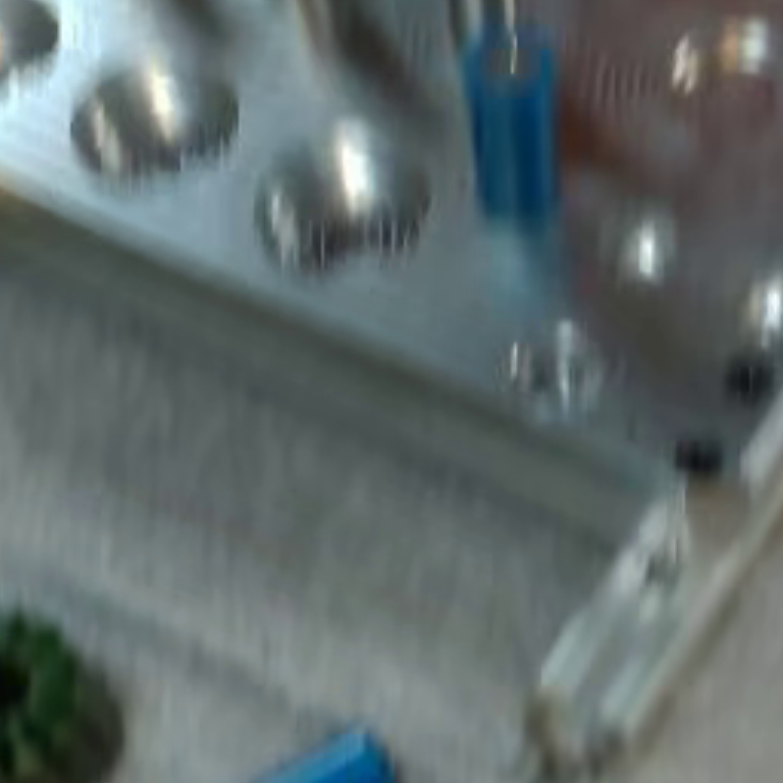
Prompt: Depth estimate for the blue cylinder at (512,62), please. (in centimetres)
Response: 37.8 centimetres.

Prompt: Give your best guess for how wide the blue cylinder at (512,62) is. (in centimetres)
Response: 1.7 centimetres.

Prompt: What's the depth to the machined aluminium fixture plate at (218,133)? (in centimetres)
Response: 43.8 centimetres.

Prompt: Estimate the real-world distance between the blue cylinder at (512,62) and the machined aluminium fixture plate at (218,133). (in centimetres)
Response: 8.7 centimetres.

